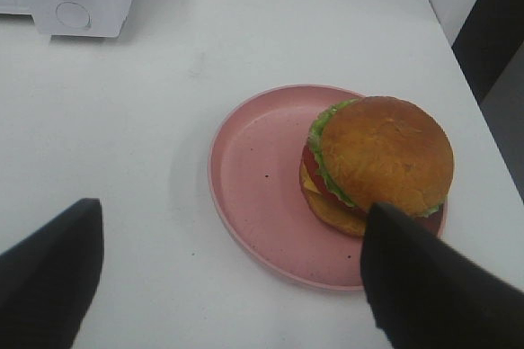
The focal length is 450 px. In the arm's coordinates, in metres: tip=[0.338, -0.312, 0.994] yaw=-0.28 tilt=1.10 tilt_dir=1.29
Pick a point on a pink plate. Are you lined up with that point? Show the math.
Pink plate: pixel (259, 188)
Spot straight below the gripper: below the image
Gap right in the image ≈ 0.027 m
Gap up in the image ≈ 0.165 m
Image right, in the arm's axes = (cos(yaw), sin(yaw)) = (cos(-0.28), sin(-0.28)) = (0.961, -0.276)
Image up, in the arm's axes = (-sin(yaw), cos(yaw)) = (0.276, 0.961)
Move = gap right * image right + gap up * image up = 0.027 * (0.961, -0.276) + 0.165 * (0.276, 0.961) = (0.071, 0.151) m
Goal = tip + move = (0.338, -0.312) + (0.071, 0.151) = (0.409, -0.161) m
Distance to move = sqrt(0.071^2 + 0.151^2) = 0.167 m
Lined up (within 0.02 m)? 0.167 >= 0.02, so no
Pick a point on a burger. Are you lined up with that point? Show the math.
Burger: pixel (379, 165)
Spot straight below the gripper: below the image
Gap right in the image ≈ 0.107 m
Gap up in the image ≈ 0.132 m
Image right, in the arm's axes = (cos(yaw), sin(yaw)) = (cos(-0.28), sin(-0.28)) = (0.961, -0.276)
Image up, in the arm's axes = (-sin(yaw), cos(yaw)) = (0.276, 0.961)
Move = gap right * image right + gap up * image up = 0.107 * (0.961, -0.276) + 0.132 * (0.276, 0.961) = (0.139, 0.097) m
Goal = tip + move = (0.338, -0.312) + (0.139, 0.097) = (0.477, -0.215) m
Distance to move = sqrt(0.139^2 + 0.097^2) = 0.169 m
Lined up (within 0.02 m)? 0.169 >= 0.02, so no
